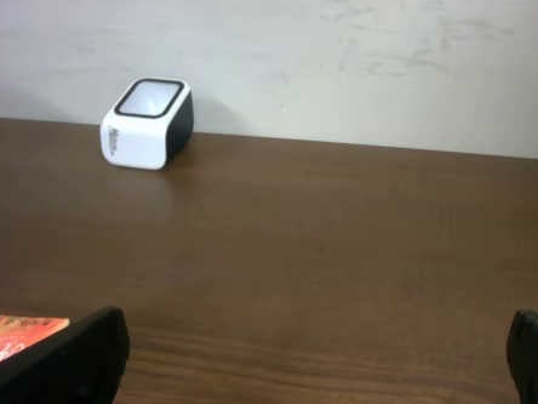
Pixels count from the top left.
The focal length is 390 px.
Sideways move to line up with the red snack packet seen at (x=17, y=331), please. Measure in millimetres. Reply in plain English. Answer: I need to move sideways to line up with the red snack packet seen at (x=17, y=331), and the move is 198 mm to the left.
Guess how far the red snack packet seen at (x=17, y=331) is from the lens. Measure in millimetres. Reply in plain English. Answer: The camera depth at the red snack packet seen at (x=17, y=331) is 256 mm.
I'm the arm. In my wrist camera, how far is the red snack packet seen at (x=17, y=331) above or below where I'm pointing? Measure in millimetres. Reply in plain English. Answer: To bring the jaws onto the red snack packet seen at (x=17, y=331) vertically in the wrist view, the gripper should travel 124 mm down.
